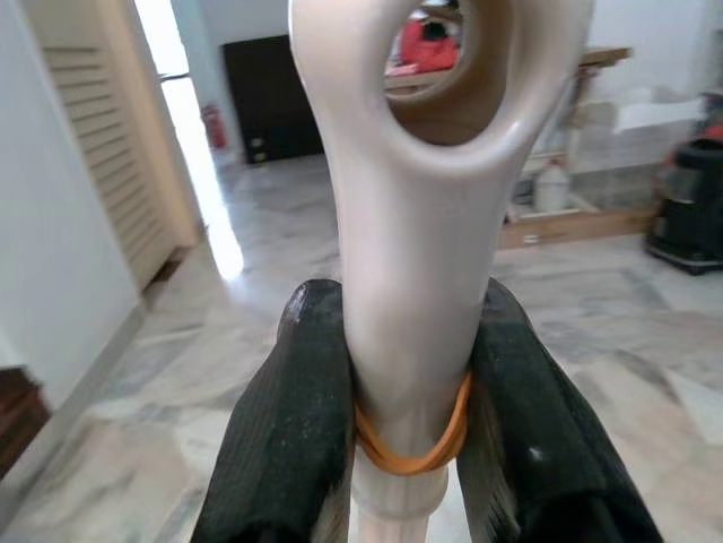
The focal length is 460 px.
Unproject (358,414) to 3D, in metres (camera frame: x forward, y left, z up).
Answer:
(0.075, 0.001, -0.024)

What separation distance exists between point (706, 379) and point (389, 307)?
52.07 inches

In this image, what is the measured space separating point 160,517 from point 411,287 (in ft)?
3.67

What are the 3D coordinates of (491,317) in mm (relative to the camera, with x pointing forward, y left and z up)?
(75, -20, -8)

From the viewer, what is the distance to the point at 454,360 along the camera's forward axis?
68 millimetres

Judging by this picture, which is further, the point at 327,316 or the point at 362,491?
the point at 362,491

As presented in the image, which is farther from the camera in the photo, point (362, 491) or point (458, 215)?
point (362, 491)

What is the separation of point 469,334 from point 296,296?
32 mm

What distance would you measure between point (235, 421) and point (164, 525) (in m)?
1.08

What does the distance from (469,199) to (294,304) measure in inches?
1.48

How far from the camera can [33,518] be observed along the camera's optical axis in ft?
3.20

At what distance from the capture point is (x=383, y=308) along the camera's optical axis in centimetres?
6.3

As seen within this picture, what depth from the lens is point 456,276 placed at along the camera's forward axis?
0.06m

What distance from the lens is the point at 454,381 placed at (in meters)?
0.07

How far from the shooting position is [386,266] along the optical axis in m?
0.06

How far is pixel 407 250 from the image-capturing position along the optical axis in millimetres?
59

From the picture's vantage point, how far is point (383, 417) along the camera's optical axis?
7.3 centimetres

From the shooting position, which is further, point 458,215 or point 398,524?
point 398,524

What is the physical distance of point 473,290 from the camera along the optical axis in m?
0.06

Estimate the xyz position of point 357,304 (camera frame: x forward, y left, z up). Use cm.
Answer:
(6.5, 0.1, -0.5)
